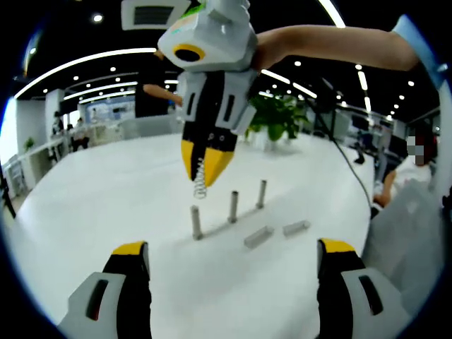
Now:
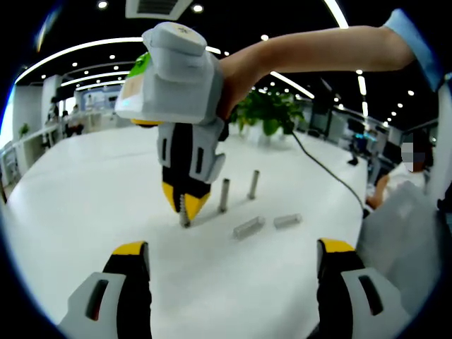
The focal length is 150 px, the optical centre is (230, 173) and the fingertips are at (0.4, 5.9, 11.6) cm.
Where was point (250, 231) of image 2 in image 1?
[259, 240]
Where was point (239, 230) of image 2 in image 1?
[248, 240]
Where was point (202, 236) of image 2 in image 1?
[212, 247]
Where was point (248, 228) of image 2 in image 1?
[257, 237]
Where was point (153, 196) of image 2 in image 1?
[163, 210]
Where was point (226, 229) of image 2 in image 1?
[236, 239]
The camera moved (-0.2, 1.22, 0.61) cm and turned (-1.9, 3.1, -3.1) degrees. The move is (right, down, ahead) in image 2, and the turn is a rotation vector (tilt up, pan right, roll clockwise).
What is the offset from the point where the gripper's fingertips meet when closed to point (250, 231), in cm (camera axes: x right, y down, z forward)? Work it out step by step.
Match in image 1: (259, 240)
Lens distortion: small
Corrected for the turn = (259, 240) rotated by (1.9, -3.1, 3.1) degrees = (247, 235)
Parallax in y = 235 - 231 = 4 px, too small to triangulate
Estimated depth: about 21.0 cm
Right of the camera: about 2.9 cm
Down from the camera: about 8.6 cm
From the fingertips = (right, down, depth) - fingertips = (2.9, 8.6, 21.0) - (0.4, 5.9, 11.6) = (2.5, 2.7, 9.4) cm
Between the fingers? no
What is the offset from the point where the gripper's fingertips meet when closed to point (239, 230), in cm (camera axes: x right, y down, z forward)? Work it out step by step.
Match in image 1: (248, 240)
Lens distortion: small
Corrected for the turn = (248, 240) rotated by (1.9, -3.1, 3.1) degrees = (236, 234)
Parallax in y = 234 - 230 = 4 px, too small to triangulate
Estimated depth: about 20.0 cm
Right of the camera: about 1.2 cm
Down from the camera: about 8.1 cm
From the fingertips = (right, down, depth) - fingertips = (1.2, 8.1, 20.0) - (0.4, 5.9, 11.6) = (0.8, 2.2, 8.4) cm
Between the fingers? no
